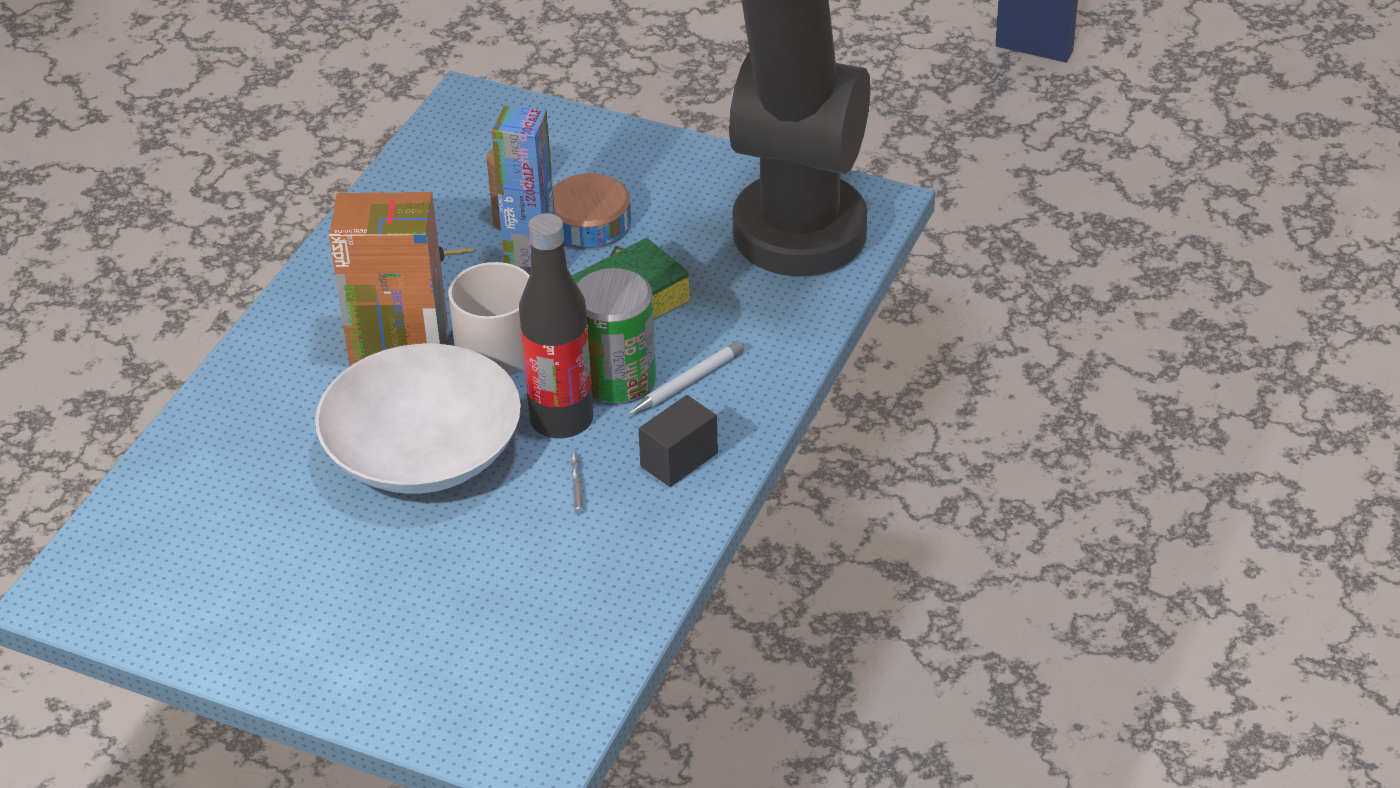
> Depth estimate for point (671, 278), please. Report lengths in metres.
2.46
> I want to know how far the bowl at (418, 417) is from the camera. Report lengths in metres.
2.38
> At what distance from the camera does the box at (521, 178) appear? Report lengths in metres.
2.41
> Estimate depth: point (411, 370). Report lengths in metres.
2.38
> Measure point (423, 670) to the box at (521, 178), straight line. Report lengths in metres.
0.51
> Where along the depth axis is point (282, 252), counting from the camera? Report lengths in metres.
3.57
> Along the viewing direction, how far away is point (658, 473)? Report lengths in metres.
2.31
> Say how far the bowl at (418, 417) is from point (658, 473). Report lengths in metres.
0.24
